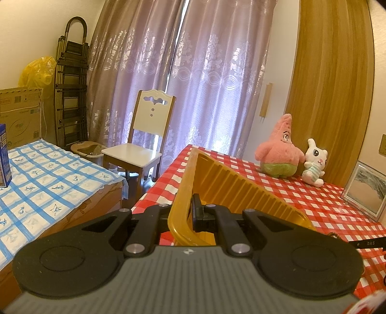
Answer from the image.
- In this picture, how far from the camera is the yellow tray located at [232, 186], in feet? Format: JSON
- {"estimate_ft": 1}
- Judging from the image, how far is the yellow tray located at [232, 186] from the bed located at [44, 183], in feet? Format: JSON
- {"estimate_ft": 3}
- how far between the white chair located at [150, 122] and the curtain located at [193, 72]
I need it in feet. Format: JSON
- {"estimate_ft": 2}
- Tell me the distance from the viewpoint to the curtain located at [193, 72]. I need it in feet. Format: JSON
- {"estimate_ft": 5}
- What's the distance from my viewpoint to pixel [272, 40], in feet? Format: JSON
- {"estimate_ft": 4}
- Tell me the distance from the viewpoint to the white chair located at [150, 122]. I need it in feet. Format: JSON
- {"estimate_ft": 5}
